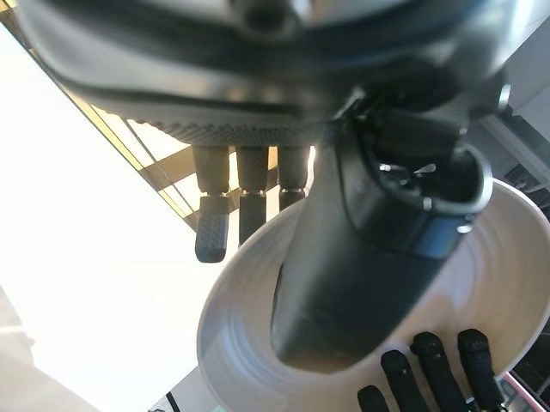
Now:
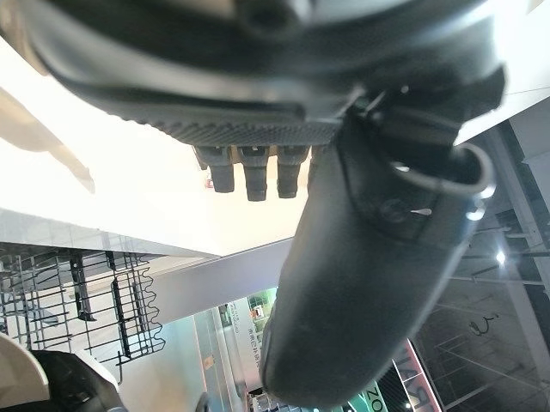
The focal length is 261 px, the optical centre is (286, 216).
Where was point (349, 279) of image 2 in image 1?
on the gripper
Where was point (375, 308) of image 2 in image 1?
on the gripper
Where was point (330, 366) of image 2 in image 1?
on the gripper
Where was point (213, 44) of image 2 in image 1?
on the gripper
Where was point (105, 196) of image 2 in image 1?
out of view
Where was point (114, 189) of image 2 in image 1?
out of view
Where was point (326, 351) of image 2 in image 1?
on the gripper
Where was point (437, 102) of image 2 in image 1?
on the gripper
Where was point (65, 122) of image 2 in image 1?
out of view
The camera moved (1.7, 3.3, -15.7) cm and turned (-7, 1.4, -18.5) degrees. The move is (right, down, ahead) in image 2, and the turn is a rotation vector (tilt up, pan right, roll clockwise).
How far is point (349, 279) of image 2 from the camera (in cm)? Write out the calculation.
In image 1: it moves with the camera, so can't triangulate
Depth by eye: about 6.7 cm
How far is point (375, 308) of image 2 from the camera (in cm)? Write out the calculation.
In image 1: it moves with the camera, so can't triangulate
Depth by eye: about 6.9 cm
